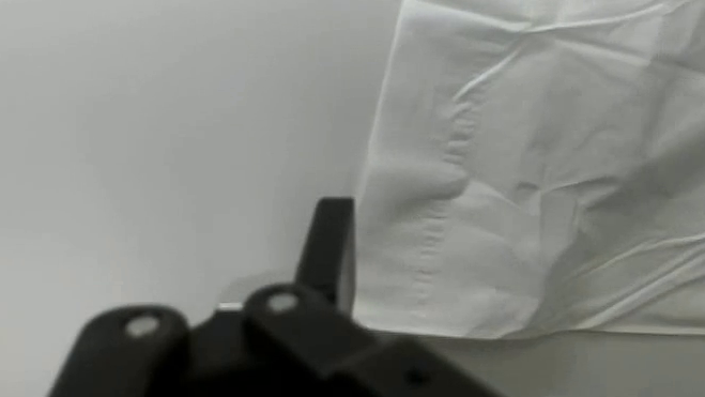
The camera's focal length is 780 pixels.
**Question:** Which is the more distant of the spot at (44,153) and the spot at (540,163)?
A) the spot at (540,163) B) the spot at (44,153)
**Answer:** A) the spot at (540,163)

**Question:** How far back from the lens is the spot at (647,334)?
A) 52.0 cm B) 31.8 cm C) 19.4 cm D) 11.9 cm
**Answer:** B) 31.8 cm

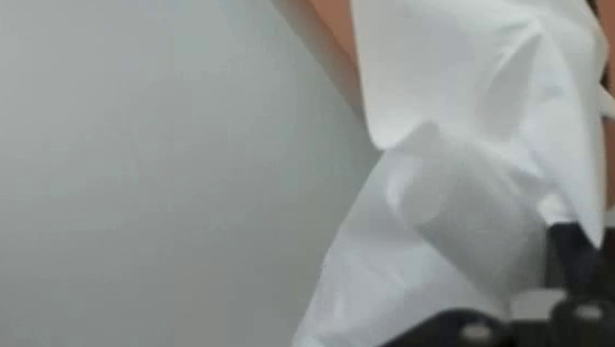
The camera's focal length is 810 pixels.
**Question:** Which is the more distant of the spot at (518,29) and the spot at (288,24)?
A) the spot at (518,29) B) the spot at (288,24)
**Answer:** B) the spot at (288,24)

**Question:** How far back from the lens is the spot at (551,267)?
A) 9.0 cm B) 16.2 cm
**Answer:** B) 16.2 cm

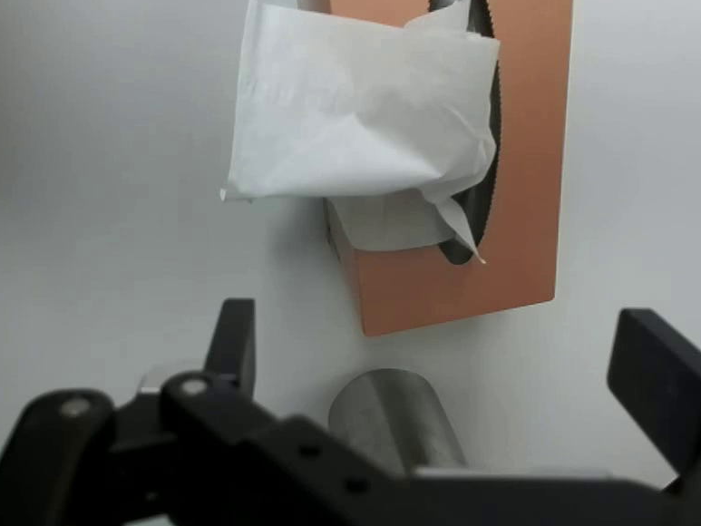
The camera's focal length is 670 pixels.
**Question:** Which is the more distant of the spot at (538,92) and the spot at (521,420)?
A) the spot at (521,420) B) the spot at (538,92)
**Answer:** A) the spot at (521,420)

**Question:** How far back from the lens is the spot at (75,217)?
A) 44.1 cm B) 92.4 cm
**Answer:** A) 44.1 cm

